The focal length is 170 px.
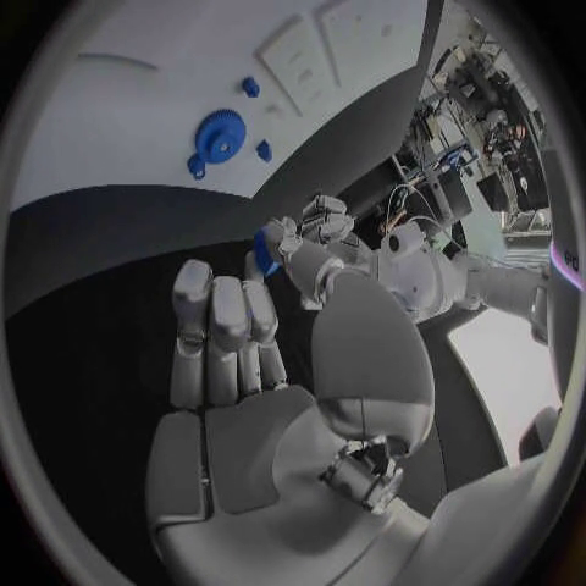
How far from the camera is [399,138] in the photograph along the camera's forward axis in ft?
1.212

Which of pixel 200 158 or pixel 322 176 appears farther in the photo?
pixel 322 176

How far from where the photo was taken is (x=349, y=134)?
0.280 metres

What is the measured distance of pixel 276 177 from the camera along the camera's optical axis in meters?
0.312

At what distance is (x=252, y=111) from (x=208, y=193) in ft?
0.431

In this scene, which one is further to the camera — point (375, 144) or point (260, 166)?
point (375, 144)

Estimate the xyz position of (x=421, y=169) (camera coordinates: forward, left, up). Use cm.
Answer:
(81.7, -95.4, 70.5)

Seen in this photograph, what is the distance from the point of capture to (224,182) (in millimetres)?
231

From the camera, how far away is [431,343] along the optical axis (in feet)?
6.098

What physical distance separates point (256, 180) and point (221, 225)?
13.1 cm

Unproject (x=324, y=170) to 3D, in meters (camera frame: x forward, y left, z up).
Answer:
(0.385, -0.095, 0.259)

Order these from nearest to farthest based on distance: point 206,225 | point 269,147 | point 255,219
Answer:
point 269,147, point 206,225, point 255,219

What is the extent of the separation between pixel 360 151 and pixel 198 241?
47.2 cm

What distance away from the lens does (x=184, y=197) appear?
20.4 cm

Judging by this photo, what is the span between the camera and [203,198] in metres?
0.235

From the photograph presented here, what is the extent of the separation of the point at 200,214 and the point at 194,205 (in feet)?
0.104

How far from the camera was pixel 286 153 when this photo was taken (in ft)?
0.827

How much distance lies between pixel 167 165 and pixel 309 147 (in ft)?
0.812

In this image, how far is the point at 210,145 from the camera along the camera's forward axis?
0.139 metres

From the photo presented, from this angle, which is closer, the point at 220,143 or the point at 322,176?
the point at 220,143

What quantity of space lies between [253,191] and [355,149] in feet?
0.943

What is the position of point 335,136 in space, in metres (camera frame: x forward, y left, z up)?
(0.267, -0.094, 0.252)

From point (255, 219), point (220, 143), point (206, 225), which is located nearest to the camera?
point (220, 143)
